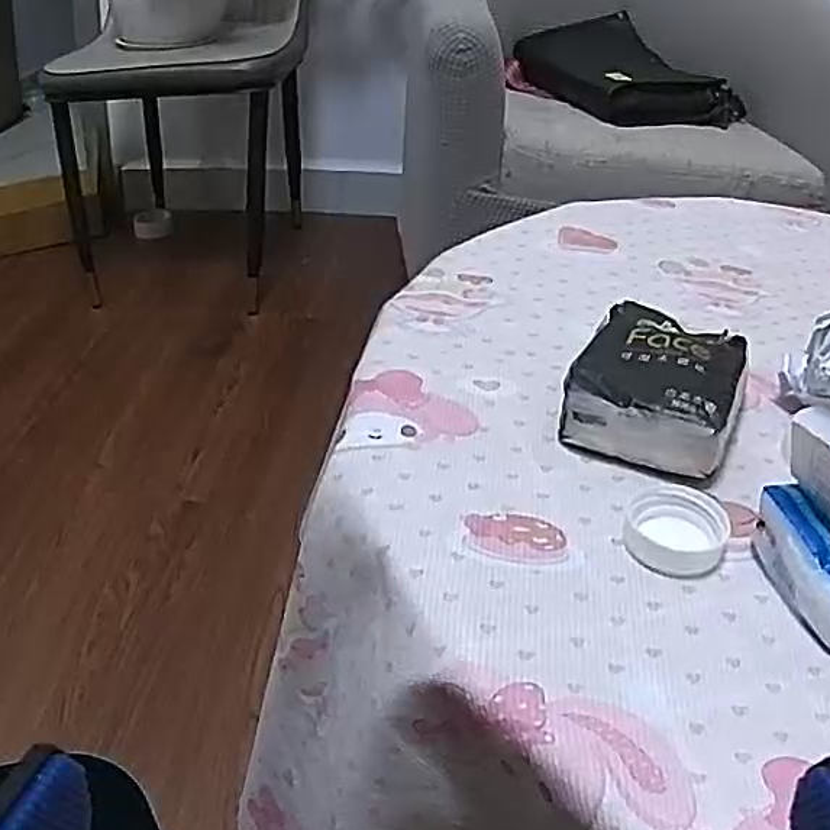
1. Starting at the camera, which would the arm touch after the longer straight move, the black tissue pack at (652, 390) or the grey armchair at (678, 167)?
The grey armchair.
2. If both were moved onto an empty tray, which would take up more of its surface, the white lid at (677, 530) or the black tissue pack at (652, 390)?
The black tissue pack.
